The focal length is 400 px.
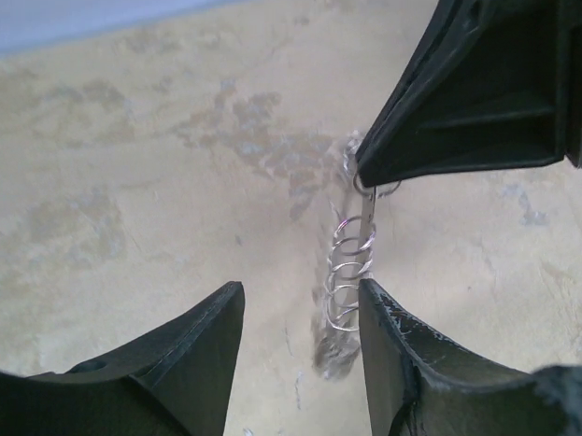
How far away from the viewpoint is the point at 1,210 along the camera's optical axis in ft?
1.21

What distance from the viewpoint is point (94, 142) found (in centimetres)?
41.5

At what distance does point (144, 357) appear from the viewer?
0.08 metres

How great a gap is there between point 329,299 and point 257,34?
364 millimetres

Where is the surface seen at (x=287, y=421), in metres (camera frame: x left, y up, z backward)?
(0.002, -0.149, -0.292)

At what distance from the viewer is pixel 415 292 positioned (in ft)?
1.14

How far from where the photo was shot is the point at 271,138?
432 millimetres

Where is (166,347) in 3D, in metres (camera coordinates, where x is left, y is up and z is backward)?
(0.025, -0.027, -0.084)

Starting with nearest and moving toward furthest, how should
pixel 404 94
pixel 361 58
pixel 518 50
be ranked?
pixel 518 50
pixel 404 94
pixel 361 58

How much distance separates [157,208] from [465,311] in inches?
11.54

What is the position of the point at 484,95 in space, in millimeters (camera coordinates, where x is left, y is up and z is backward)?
(-71, 45, -141)

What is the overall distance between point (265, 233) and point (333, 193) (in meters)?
0.08

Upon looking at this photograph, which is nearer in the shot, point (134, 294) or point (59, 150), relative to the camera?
point (134, 294)

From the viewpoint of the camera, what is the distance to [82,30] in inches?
20.02

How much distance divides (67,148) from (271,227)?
0.22 metres

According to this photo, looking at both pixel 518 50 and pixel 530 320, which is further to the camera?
pixel 530 320

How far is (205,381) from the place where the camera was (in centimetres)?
9.6

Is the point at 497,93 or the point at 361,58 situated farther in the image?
the point at 361,58

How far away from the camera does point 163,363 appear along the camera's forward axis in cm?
7.5

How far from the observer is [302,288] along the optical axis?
34.5cm

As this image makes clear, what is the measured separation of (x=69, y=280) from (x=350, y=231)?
0.24m

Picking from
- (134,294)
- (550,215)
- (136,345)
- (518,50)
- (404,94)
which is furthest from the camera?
(550,215)

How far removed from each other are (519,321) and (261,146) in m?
0.30
